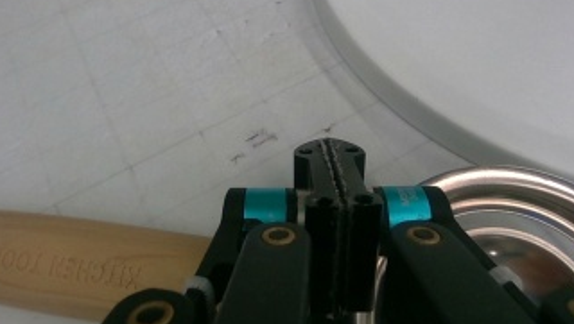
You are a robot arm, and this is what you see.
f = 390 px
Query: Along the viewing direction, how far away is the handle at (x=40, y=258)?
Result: 90 millimeters.
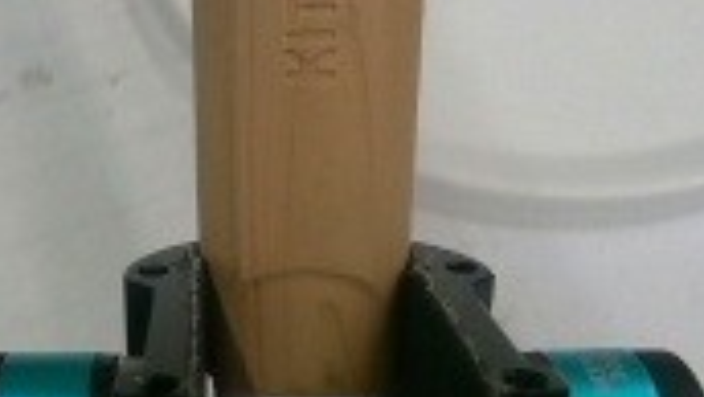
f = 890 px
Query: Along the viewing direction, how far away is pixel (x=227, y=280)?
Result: 96 millimeters.
